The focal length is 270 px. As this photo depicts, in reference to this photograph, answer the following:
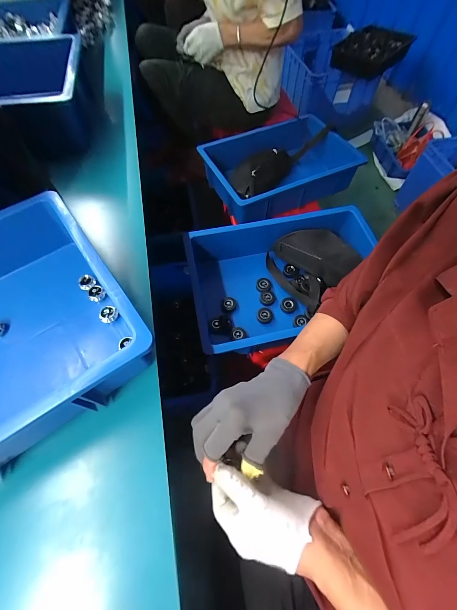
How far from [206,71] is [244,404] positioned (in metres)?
0.865

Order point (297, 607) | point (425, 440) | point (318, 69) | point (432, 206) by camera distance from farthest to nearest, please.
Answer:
point (318, 69) > point (297, 607) > point (432, 206) > point (425, 440)

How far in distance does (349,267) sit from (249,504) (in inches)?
20.29

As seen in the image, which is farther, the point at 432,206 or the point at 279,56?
the point at 279,56

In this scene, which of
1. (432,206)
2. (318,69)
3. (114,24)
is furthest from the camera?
(318,69)

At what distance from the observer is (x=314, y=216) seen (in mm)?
693

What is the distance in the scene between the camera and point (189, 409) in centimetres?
76.2

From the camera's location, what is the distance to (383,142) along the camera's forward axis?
1.609 meters

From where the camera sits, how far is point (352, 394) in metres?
0.292

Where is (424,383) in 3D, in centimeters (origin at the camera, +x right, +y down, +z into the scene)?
(15.3, 6.1, 21.4)

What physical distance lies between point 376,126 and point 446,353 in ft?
6.337

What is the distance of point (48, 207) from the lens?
15.82 inches

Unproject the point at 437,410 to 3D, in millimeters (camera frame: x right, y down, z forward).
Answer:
(153, 77, 202)

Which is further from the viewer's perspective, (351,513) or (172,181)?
(172,181)

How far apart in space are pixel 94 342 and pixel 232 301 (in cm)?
35.5

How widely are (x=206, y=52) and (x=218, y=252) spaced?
64.3cm

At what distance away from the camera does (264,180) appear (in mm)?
886

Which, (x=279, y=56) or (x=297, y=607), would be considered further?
(x=279, y=56)

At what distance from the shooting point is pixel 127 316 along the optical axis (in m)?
0.309

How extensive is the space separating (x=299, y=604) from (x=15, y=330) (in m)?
0.501

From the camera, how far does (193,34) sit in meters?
0.763

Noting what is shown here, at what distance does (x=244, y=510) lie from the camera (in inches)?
11.54

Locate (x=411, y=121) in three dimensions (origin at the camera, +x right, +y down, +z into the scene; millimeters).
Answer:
(1076, -1078, 1617)
